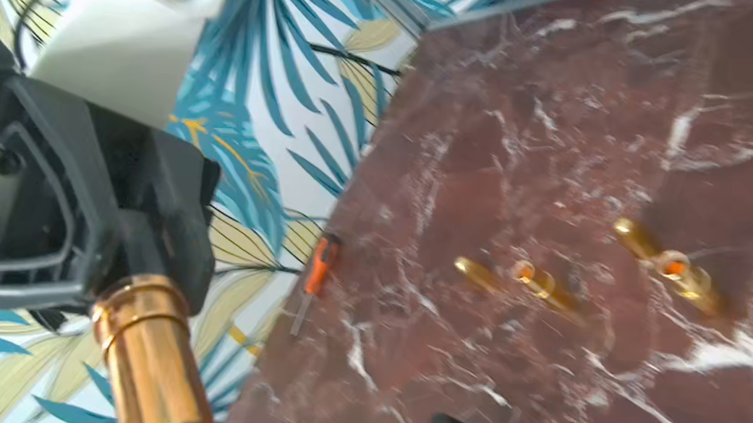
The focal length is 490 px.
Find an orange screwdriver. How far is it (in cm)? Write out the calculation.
Location: (329, 246)
Endpoints: (292, 335), (333, 234)
Span in pixels = √((333 − 292)² + (335 − 234)²) = 109 px
True span ≈ 14.9 cm
Distance = focal length × true span / span in pixels = 490 × 14.9 / 109 = 67.0 cm
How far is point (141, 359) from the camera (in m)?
0.094
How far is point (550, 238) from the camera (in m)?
0.433
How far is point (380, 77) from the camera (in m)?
0.857
